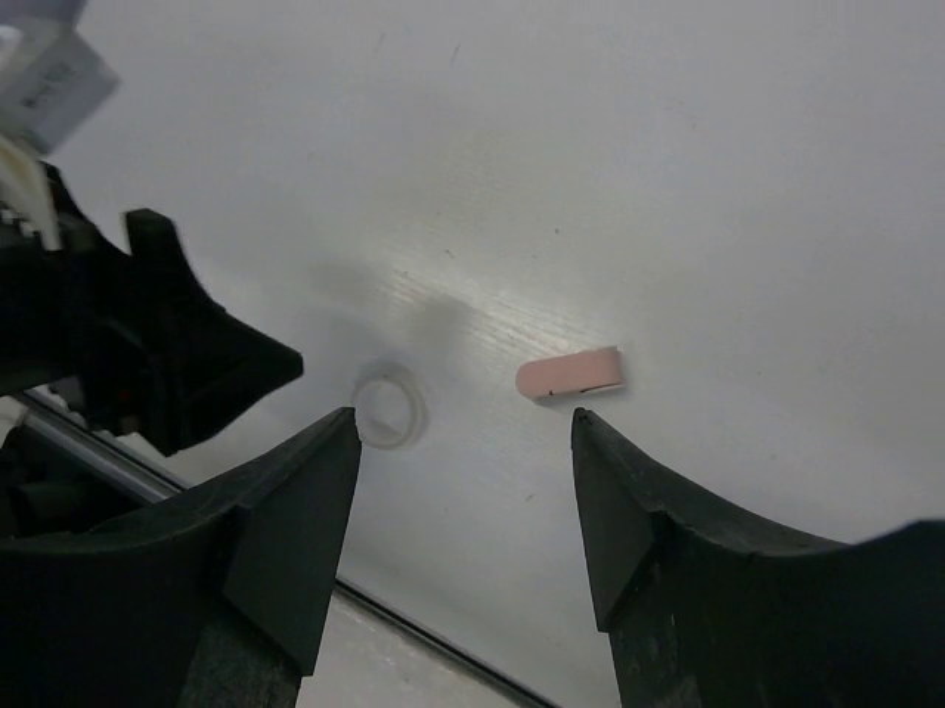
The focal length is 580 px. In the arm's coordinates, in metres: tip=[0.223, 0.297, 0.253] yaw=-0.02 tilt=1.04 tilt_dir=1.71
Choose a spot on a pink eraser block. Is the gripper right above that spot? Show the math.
Pink eraser block: pixel (592, 369)
Going straight down, the gripper lands at: (577, 431)
Offset right in the picture: about 0.014 m
Offset up in the picture: about 0.037 m
Picture right, in the arm's axes = (cos(yaw), sin(yaw)) = (cos(-0.02), sin(-0.02)) = (1.000, -0.020)
Picture up, in the arm's axes = (-sin(yaw), cos(yaw)) = (0.020, 1.000)
Move = offset right * picture right + offset up * picture up = 0.014 * (1.000, -0.020) + 0.037 * (0.020, 1.000) = (0.015, 0.037) m
Goal = tip + move = (0.223, 0.297) + (0.015, 0.037) = (0.238, 0.334) m
Length of the move = sqrt(0.015^2 + 0.037^2) = 0.040 m
Lined up (within 0.02 m)? 0.040 >= 0.02, so no
